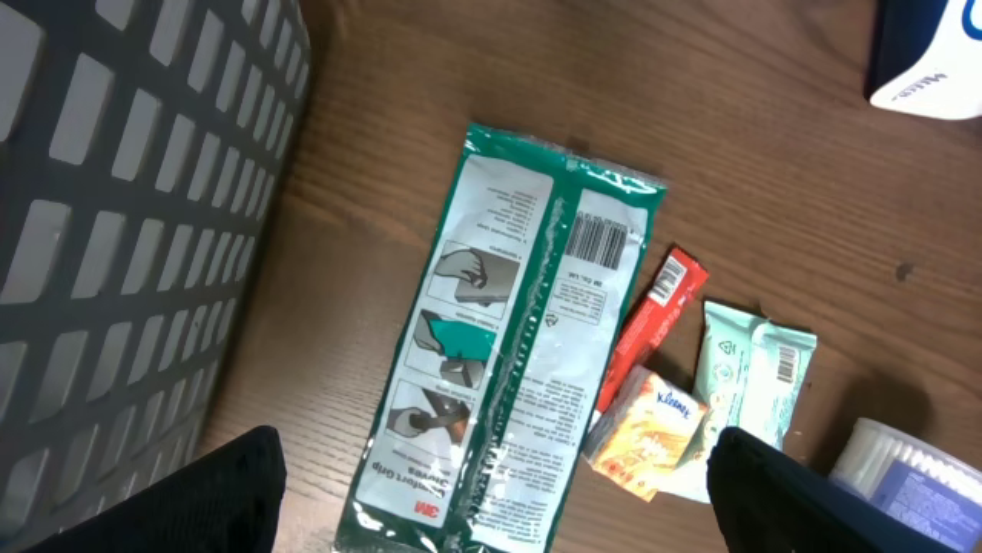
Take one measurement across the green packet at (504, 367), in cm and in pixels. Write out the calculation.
Physical size ~ 13.1 cm
Endpoints: (403, 334), (595, 397)
Apparent size = sqrt((595 - 403)**2 + (397 - 334)**2) = 202 px
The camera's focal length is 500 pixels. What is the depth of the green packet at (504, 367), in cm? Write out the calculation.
Distance from the camera = focal length * physical size / apparent size = 500 * 13.1 / 202 = 32.4 cm
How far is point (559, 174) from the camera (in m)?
0.330
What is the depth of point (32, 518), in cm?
15.0
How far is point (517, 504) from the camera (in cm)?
32.1
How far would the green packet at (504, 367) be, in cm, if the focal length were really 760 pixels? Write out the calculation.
Distance from the camera = focal length * physical size / apparent size = 760 * 13.1 / 202 = 49.3 cm
